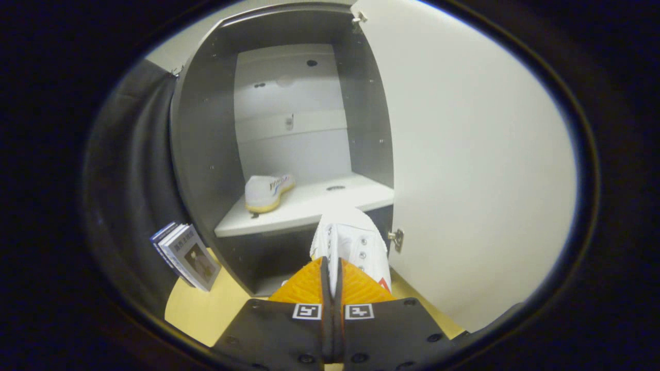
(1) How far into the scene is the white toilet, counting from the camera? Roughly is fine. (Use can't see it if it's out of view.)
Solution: can't see it
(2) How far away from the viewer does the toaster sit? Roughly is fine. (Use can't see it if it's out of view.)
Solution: can't see it
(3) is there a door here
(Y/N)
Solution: Y
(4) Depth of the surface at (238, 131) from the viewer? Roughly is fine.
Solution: 16 inches
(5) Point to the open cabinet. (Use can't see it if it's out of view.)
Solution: (206, 155)
